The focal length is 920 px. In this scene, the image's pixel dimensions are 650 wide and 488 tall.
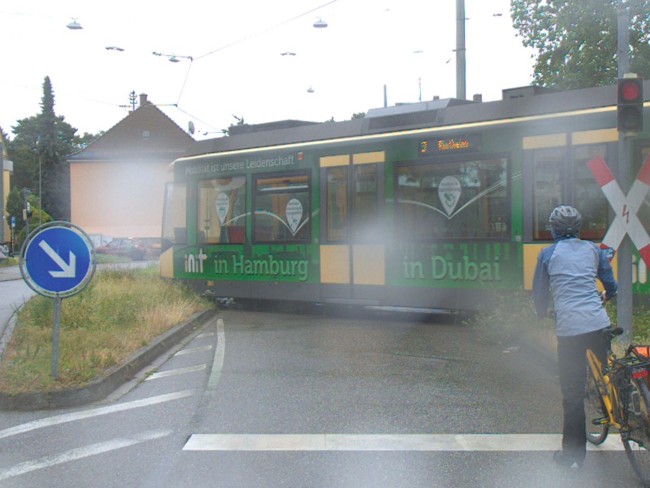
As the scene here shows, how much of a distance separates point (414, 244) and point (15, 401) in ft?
25.5

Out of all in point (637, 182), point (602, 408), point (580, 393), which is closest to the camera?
point (602, 408)

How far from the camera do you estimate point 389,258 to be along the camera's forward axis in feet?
49.5

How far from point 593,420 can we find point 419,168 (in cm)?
1193

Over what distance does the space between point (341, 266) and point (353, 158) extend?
177 centimetres

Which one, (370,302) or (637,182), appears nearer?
(637,182)

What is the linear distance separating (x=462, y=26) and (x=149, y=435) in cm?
1975

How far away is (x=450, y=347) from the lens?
11529 millimetres

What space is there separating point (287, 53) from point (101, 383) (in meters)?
16.6

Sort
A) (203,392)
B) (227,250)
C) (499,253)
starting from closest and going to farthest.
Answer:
(203,392) < (499,253) < (227,250)

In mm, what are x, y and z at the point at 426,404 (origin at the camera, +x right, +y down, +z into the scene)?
(902, 1356, 8176)

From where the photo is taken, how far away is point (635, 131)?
11.9 meters

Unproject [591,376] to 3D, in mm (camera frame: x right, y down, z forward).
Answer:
(1738, 823, 5961)

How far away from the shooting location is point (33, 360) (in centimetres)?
1005

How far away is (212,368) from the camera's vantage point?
9.40 meters

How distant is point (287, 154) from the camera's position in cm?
1701

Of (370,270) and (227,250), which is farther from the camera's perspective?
(227,250)

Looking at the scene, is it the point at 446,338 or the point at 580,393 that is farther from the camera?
the point at 446,338

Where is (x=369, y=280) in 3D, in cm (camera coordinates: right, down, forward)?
(75, 58, 1544)

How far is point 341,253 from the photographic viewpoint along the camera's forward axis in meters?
15.9

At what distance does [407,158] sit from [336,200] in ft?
7.52

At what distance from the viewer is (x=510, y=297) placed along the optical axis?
39.8 ft

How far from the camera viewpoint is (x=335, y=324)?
47.6ft
